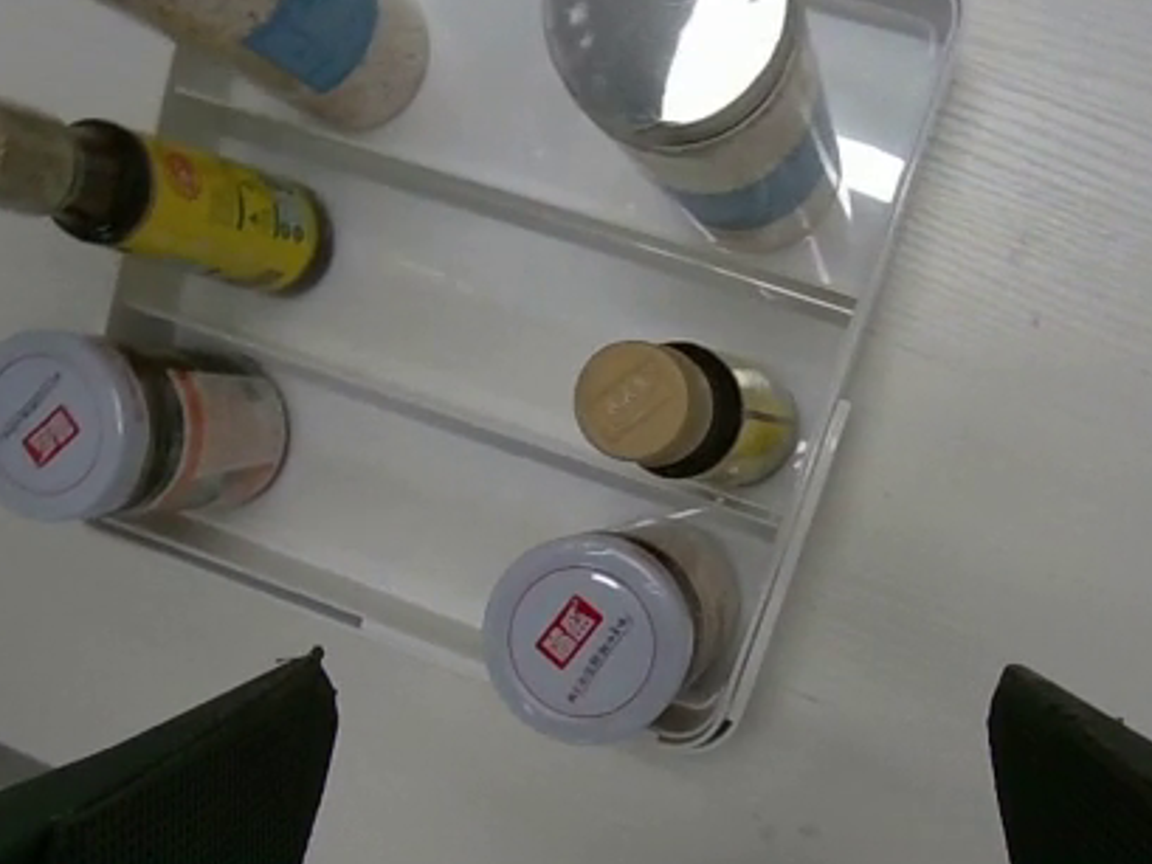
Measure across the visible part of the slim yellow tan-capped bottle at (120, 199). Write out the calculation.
Physical size ≈ 3.2 cm
Edges: (107, 242), (139, 137)
Apparent size = sqrt((139 - 107)^2 + (242 - 137)^2) = 110 px
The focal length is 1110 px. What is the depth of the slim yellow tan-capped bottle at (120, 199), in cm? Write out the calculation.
Distance = focal length * physical size / apparent size = 1110 * 3.2 / 110 = 32.3 cm
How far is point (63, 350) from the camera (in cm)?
34.4
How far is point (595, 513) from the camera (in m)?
0.415
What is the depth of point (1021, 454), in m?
0.392
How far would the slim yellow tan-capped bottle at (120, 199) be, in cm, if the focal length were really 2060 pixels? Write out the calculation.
Distance = focal length * physical size / apparent size = 2060 * 3.2 / 110 = 59.9 cm
